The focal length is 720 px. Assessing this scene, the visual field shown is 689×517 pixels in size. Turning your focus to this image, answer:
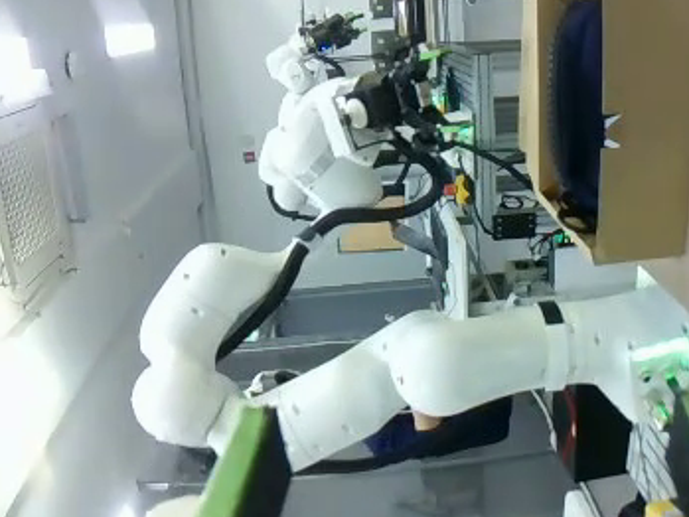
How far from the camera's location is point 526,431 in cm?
465.0

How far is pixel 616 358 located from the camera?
0.83 m

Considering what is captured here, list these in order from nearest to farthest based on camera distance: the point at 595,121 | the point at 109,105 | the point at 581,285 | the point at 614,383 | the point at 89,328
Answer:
the point at 595,121 < the point at 614,383 < the point at 581,285 < the point at 89,328 < the point at 109,105

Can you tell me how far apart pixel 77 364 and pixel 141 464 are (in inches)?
38.78

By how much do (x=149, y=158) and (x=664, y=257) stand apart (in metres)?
4.53

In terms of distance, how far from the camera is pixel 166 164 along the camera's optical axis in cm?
514.8

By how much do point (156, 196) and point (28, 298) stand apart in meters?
2.07

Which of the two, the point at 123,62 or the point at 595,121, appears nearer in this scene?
the point at 595,121

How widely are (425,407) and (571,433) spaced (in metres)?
1.55

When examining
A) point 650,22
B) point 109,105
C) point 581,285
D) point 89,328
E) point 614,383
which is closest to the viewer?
point 650,22

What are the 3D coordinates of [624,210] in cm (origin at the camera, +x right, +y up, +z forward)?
(23.0, 3.9, 55.0)

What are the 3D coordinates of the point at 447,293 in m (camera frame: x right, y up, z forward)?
(0.390, -0.133, 2.687)

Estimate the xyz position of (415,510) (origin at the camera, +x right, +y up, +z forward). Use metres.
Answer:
(0.489, -1.864, 5.003)

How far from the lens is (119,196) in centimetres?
411.1

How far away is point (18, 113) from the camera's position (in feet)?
9.28

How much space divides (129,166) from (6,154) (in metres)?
1.58

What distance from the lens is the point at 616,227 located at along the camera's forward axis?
55.6cm

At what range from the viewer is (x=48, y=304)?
3085 millimetres

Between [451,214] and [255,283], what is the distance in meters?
1.67

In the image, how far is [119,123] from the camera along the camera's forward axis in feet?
13.75

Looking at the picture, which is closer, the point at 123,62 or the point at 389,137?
the point at 389,137

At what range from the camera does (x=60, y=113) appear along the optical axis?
3.27 meters

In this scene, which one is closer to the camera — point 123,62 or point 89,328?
point 89,328
